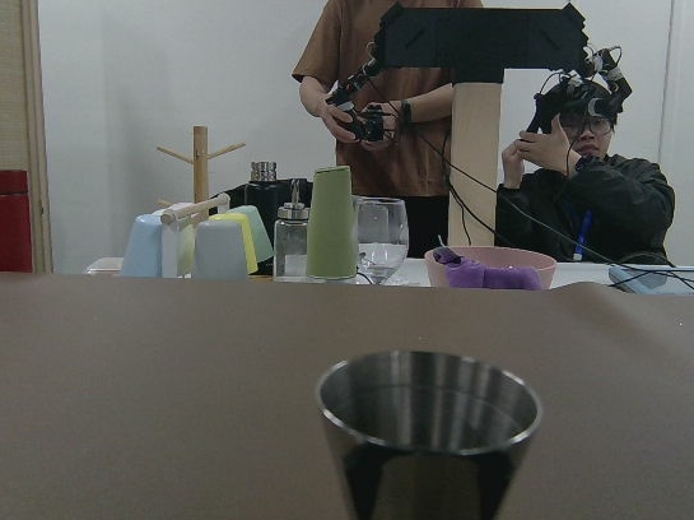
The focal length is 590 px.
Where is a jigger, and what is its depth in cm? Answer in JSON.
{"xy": [428, 430], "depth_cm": 14.0}
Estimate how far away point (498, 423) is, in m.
0.131
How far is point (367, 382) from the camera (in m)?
0.140
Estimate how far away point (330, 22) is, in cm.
170.5
